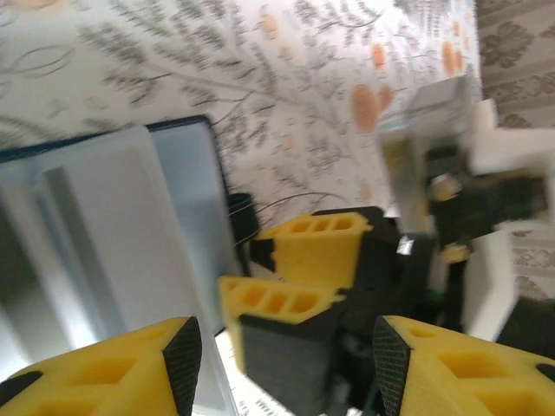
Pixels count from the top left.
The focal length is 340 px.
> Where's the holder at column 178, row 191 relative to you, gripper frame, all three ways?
4.6 cm to the left, 1.5 cm up, 6.5 cm forward
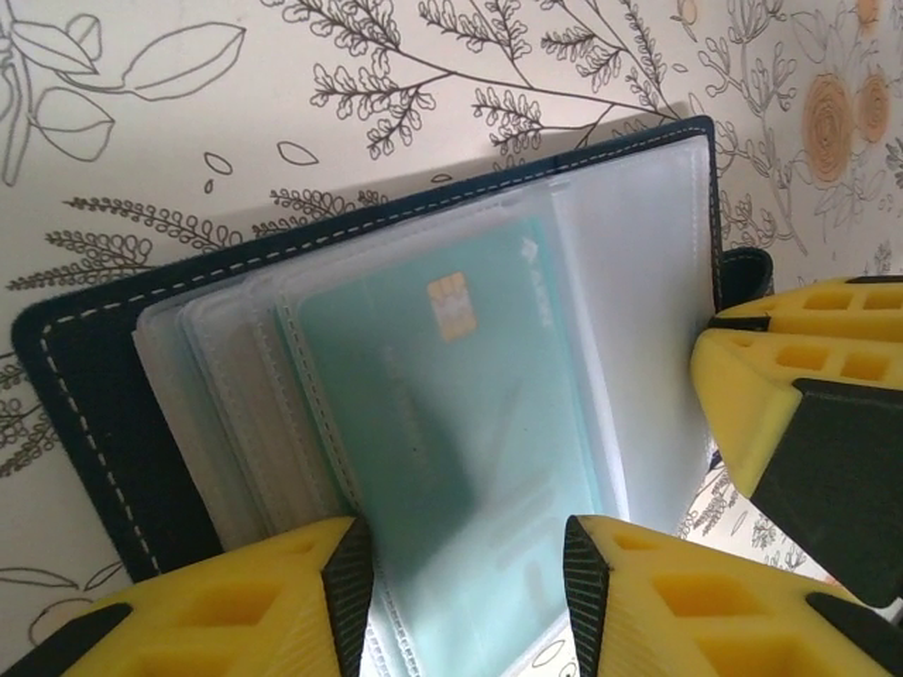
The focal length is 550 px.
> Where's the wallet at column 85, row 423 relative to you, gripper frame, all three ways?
5.5 cm to the left, 2.7 cm up, 0.5 cm back
